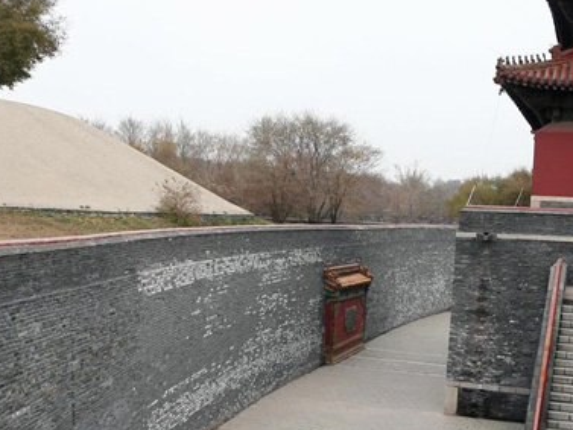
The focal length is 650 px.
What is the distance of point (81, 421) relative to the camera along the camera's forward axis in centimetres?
853

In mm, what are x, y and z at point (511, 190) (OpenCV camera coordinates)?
(12579, -1360, 34966)

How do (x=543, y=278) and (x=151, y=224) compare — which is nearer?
(x=543, y=278)

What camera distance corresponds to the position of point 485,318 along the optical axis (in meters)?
12.8

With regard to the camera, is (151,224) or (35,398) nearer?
(35,398)

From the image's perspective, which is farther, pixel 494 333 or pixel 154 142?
pixel 154 142

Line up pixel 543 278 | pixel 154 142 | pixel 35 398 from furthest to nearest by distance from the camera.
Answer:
pixel 154 142, pixel 543 278, pixel 35 398

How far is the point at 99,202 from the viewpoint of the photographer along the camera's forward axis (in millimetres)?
21176

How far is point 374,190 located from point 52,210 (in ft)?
95.6

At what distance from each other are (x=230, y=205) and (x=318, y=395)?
1257 centimetres

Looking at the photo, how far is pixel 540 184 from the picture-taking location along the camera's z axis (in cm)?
1340

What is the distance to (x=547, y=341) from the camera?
10608mm

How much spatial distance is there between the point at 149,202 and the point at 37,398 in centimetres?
1553

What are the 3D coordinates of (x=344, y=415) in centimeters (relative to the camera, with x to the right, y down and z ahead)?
(122, 416, 1322)

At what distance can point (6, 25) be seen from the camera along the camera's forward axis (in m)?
24.6

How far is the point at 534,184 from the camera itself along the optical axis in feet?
44.4

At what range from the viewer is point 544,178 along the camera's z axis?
1332 centimetres

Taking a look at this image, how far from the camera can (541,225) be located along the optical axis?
12.5 metres

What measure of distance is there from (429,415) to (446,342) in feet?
25.9

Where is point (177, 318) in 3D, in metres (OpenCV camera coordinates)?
(-1.74, 1.74, 11.14)

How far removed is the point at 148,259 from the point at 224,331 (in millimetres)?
3190

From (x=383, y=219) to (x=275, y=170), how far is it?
1229 centimetres

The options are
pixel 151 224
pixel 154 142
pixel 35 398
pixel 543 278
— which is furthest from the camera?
pixel 154 142
